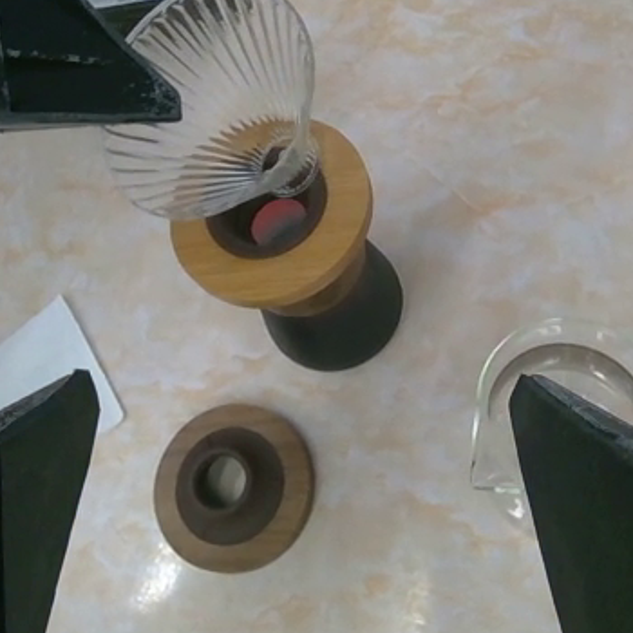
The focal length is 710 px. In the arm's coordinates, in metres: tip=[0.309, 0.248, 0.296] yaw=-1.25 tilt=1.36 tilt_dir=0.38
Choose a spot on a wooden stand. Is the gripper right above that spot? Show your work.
Wooden stand: at (335, 310)
Where the gripper would land: (446, 558)
Error right in the image ≈ -0.044 m
Error up in the image ≈ 0.124 m
Image right, in the arm's axes = (cos(yaw), sin(yaw)) = (cos(-1.25), sin(-1.25)) = (0.315, -0.949)
Image up, in the arm's axes = (-sin(yaw), cos(yaw)) = (0.949, 0.315)
Move = error right × image right + error up × image up = -0.044 × (0.315, -0.949) + 0.124 × (0.949, 0.315) = (0.104, 0.081) m
Goal = tip + move = (0.309, 0.248) + (0.104, 0.081) = (0.413, 0.329) m
Distance to move = √(0.104² + 0.081²) = 0.132 m
Lined up (within 0.02 m)? 0.132 ≥ 0.02, so no
